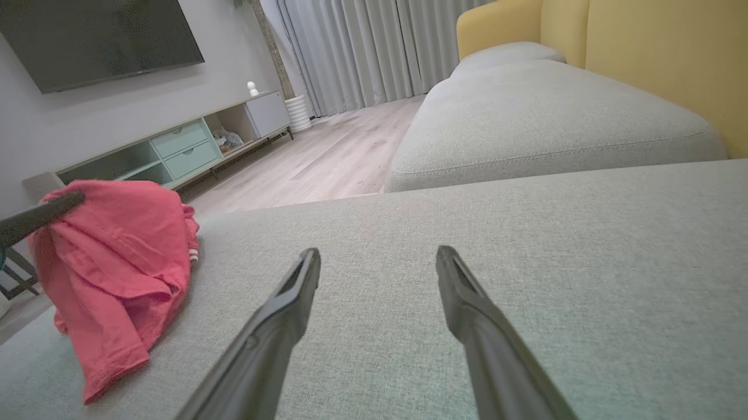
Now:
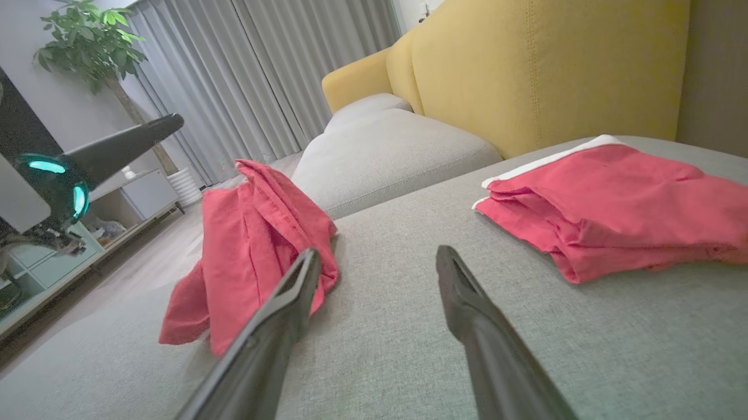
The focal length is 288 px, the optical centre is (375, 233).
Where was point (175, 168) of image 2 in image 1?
[293, 93]
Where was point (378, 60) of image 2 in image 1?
[534, 1]
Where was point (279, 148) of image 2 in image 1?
[392, 89]
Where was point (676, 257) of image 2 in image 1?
out of view
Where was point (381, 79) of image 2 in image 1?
[531, 24]
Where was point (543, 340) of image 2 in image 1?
out of view
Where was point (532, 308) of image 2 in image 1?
out of view
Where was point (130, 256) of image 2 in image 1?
[242, 168]
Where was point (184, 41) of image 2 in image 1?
out of view
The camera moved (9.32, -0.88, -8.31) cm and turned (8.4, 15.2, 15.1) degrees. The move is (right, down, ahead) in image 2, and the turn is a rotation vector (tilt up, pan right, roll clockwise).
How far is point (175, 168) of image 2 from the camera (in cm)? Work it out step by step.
Match in image 1: (293, 93)
Lens distortion: small
Without the rotation = (293, 93) rotated by (-8.4, -15.2, -15.1) degrees = (177, 165)
Parallax in y = 165 − 168 = -3 px, too small to triangulate
Depth by eye ≈ 305.7 cm
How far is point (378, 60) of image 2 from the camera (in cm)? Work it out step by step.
Match in image 1: (534, 1)
Lens distortion: too large to triangulate
Depth by eye ≈ 247.3 cm
